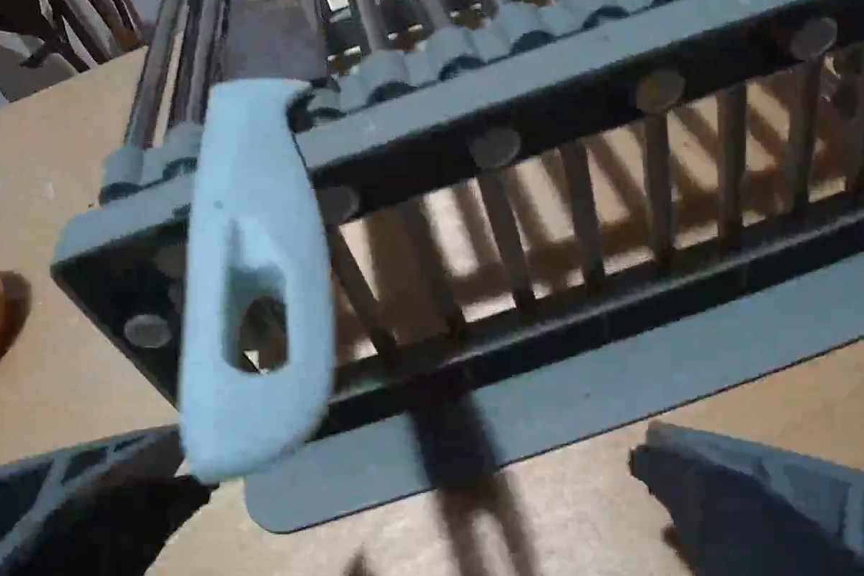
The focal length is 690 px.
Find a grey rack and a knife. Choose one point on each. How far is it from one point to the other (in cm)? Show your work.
Grey rack: pixel (569, 54), depth ≈ 13.2 cm
Knife: pixel (253, 269), depth ≈ 9.6 cm
Difference in the image plane ≈ 6.5 cm
Depth difference = 13.2 - 9.6 = 3.6 cm
Straight-line distance = √(difference in the image plane² + depth difference²) = √(6.5² + 3.6²) = 7.4 cm
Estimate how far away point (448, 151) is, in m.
0.135
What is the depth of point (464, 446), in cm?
18.0
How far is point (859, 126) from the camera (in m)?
0.167
